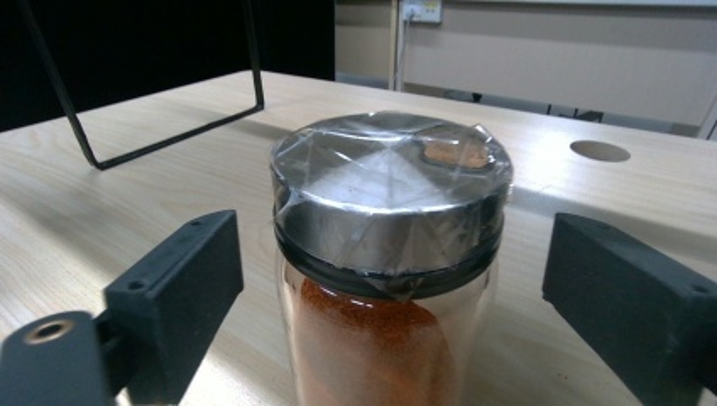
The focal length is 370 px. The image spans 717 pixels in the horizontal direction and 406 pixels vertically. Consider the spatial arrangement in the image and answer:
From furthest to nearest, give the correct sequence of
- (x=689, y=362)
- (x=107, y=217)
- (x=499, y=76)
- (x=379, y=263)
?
(x=499, y=76)
(x=107, y=217)
(x=379, y=263)
(x=689, y=362)

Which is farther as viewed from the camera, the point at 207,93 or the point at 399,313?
the point at 207,93

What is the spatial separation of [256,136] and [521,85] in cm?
134.6

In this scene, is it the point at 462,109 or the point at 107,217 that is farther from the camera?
the point at 462,109

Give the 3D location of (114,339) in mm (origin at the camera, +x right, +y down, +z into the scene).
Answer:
(-42, 24, 63)

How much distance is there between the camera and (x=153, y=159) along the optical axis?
457 millimetres

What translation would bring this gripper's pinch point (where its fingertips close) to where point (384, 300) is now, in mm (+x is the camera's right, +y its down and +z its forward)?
(-1, 24, 2)

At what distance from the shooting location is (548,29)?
1376mm

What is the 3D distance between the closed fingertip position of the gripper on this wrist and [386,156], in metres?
0.02

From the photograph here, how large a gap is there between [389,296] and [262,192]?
1.002 ft

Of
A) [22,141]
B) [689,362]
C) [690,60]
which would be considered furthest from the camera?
[690,60]

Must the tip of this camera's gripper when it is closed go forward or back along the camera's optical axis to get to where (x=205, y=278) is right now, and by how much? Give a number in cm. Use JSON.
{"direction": "back", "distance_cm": 3.2}

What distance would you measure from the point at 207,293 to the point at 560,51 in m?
1.64

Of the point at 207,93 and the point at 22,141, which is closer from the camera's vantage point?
the point at 22,141

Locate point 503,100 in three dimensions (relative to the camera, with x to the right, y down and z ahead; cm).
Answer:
(64.3, -45.3, 162.6)

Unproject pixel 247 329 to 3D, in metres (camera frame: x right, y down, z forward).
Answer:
(-0.072, 0.083, 0.240)

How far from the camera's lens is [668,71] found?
1.23m

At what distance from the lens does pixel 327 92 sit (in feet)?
2.36

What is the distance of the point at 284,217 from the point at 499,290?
0.21 m

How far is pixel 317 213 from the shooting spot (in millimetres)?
109

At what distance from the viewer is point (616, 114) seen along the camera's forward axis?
1.37m

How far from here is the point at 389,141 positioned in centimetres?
13.4

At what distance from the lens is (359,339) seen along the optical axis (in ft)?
0.40

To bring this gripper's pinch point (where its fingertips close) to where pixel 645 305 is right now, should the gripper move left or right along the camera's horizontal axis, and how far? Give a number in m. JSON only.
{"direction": "right", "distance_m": 0.045}

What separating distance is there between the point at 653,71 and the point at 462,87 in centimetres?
68.4

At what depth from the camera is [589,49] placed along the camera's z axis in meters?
1.33

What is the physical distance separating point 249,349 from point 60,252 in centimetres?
20.3
